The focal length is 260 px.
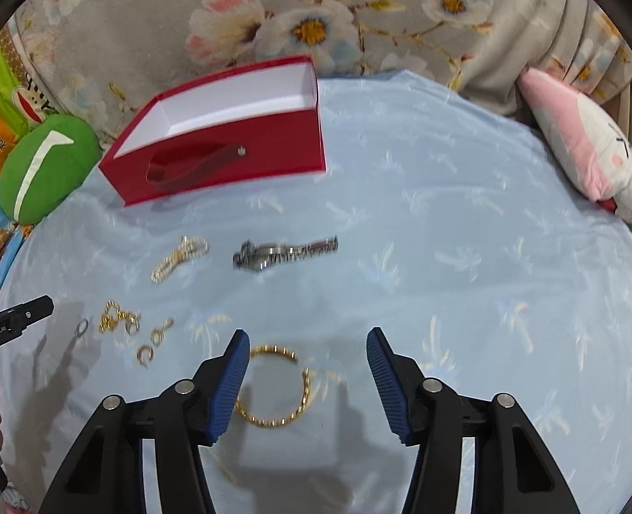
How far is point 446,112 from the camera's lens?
41.4cm

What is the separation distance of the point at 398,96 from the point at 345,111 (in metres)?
0.12

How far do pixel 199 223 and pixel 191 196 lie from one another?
0.07m

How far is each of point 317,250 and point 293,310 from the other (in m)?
0.06

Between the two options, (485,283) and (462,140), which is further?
(462,140)

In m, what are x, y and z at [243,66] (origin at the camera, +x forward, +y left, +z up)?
(0.386, 0.133, 0.360)

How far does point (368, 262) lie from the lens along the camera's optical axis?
0.753 feet

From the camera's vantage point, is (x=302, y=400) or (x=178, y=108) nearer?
(x=302, y=400)

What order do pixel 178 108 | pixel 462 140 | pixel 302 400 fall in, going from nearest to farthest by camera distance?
pixel 302 400
pixel 462 140
pixel 178 108

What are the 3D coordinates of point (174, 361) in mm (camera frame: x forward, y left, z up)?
(180, 116, -84)

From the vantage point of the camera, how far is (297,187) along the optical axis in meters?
0.31

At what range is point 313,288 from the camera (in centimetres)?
21.7

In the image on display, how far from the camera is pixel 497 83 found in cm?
38.7

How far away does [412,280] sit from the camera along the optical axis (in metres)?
0.21

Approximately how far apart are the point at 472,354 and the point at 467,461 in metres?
0.08

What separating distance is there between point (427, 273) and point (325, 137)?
281 millimetres

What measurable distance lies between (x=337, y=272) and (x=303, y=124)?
17.2cm

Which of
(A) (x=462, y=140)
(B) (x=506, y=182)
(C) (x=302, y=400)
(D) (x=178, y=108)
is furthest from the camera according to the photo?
(D) (x=178, y=108)

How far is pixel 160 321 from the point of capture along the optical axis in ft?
0.67

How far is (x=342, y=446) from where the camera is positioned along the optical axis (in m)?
0.14

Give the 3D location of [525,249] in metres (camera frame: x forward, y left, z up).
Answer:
(0.224, -0.233, 0.012)

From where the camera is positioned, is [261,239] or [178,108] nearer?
[261,239]

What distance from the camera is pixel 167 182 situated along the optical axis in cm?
27.6
